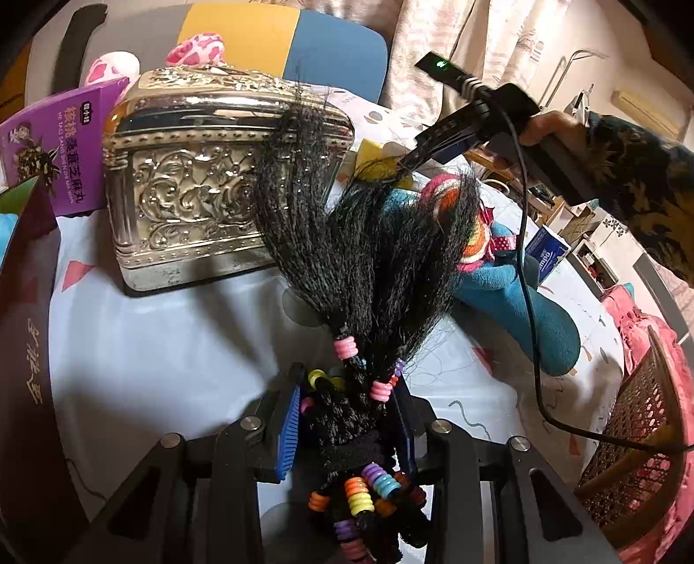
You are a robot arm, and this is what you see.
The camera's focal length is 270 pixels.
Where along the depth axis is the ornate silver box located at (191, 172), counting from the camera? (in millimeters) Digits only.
87

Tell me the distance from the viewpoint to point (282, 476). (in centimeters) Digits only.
6.0

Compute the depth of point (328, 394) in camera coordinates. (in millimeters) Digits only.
94

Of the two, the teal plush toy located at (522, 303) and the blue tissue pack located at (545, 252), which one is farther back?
blue tissue pack

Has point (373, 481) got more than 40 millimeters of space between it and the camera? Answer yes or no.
yes

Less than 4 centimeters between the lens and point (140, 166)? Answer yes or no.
no

